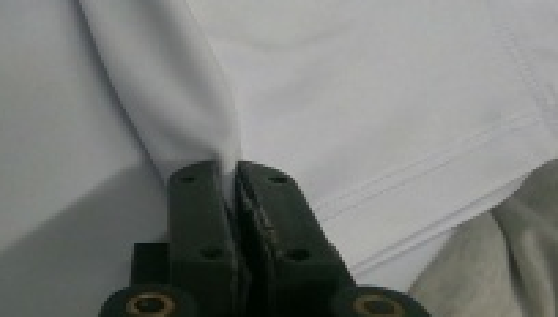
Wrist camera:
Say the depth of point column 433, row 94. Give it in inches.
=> 6.5 inches
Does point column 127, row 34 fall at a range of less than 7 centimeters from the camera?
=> no
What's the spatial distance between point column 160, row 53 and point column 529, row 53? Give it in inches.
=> 5.3 inches
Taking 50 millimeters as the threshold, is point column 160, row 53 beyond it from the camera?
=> yes
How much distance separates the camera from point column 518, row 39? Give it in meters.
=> 0.194 meters
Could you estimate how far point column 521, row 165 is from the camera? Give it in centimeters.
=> 17.2 centimeters
